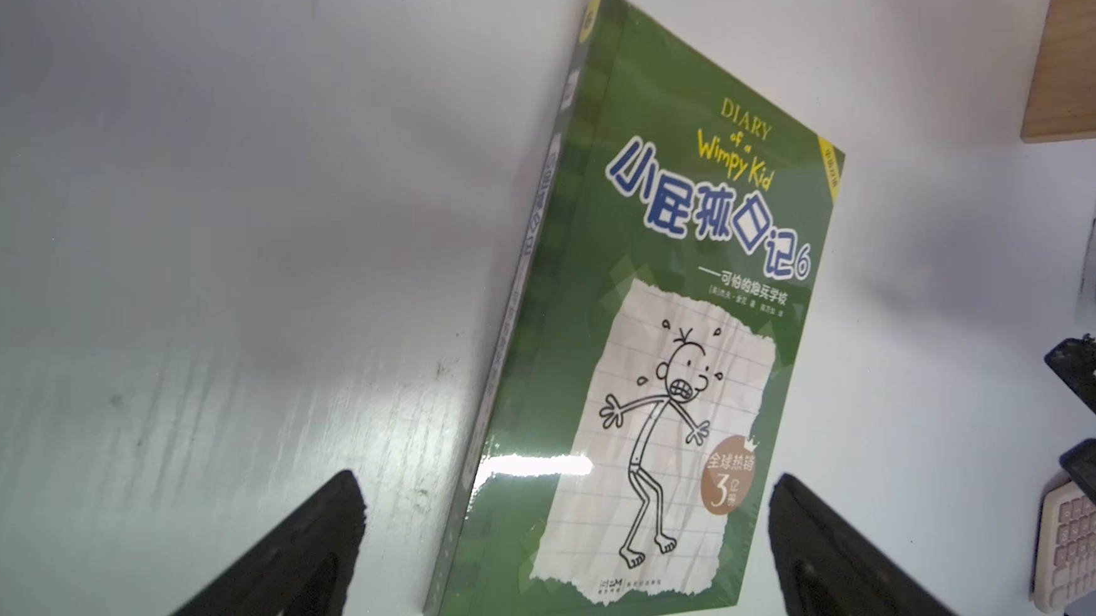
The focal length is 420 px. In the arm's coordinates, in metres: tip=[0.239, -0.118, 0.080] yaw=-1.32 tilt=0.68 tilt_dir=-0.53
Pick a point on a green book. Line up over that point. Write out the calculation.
Green book: at (615, 474)
Where the gripper would land: (489, 412)
Offset right in the picture: about 0.051 m
Offset up in the picture: about -0.033 m
Picture right, in the arm's axes = (cos(yaw), sin(yaw)) = (cos(-1.32), sin(-1.32)) = (0.248, -0.969)
Picture up, in the arm's axes = (-sin(yaw), cos(yaw)) = (0.969, 0.248)
Move = offset right * picture right + offset up * picture up = 0.051 * (0.248, -0.969) + (-0.033) * (0.969, 0.248) = (-0.019, -0.058) m
New position = tip + move = (0.239, -0.118) + (-0.019, -0.058) = (0.220, -0.176) m
Distance to move = sqrt((-0.019)^2 + (-0.058)^2) = 0.061 m
Lined up before moving (within 0.02 m)? 0.061 >= 0.02, so no
